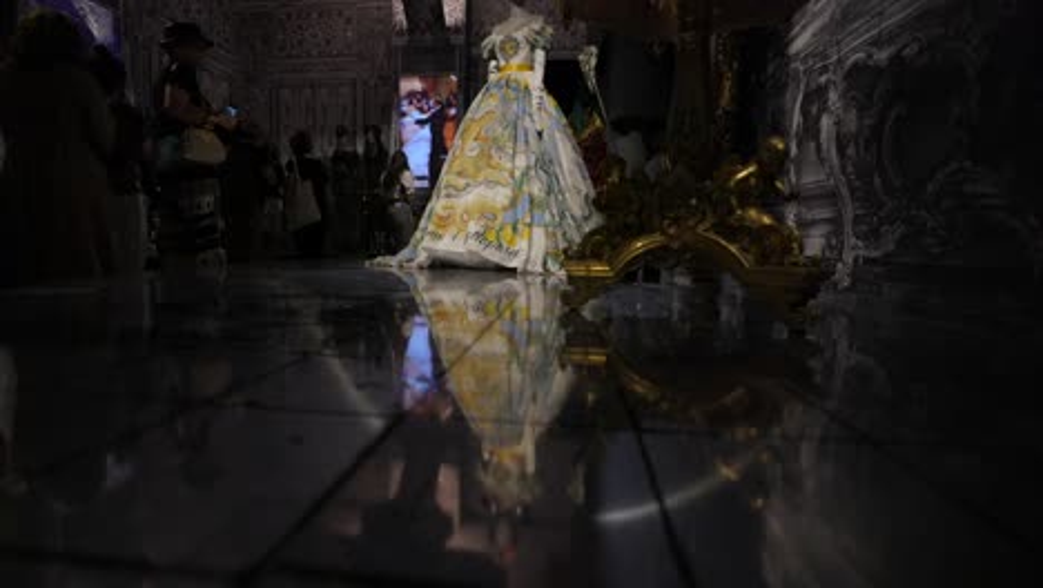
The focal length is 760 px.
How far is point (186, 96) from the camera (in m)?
3.767
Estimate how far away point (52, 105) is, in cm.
331.6
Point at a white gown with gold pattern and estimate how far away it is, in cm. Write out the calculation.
Location: (509, 172)
Endpoints: (489, 266), (540, 18)
Size in the image = √((540 − 489)² + (266 − 18)²) = 253 px
Actual size ≈ 148.0 cm
Depth = focal length × actual size / size in the image = 760 × 148.0 / 253 = 444.6 cm
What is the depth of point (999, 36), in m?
2.236
